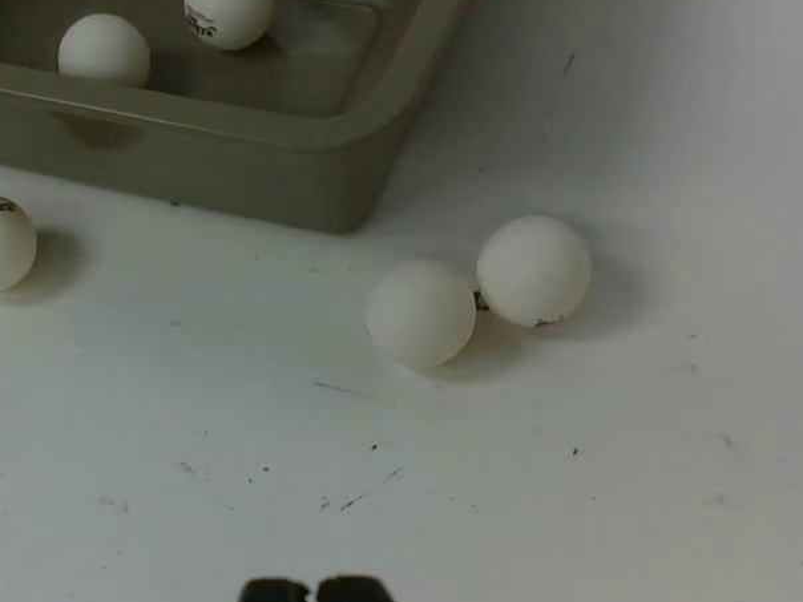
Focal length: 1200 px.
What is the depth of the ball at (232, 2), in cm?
52.6
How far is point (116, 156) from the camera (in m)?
0.485
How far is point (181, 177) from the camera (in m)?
0.484
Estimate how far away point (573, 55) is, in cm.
52.5
